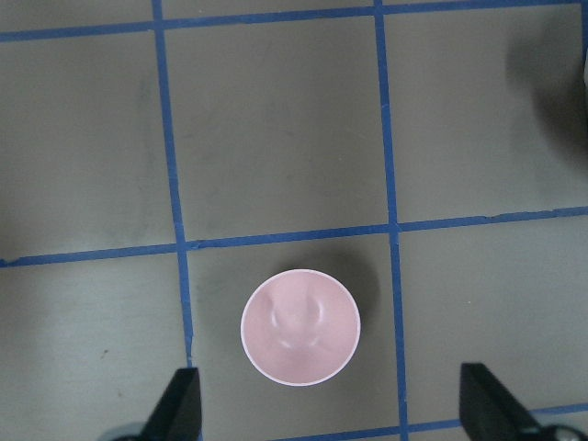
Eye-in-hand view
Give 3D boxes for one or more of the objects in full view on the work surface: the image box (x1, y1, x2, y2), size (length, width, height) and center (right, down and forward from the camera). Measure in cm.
- pink bowl: [241, 269, 360, 386]; [11.9, 11.4, 4.3]; [0.7, 11.2, 45.8] cm

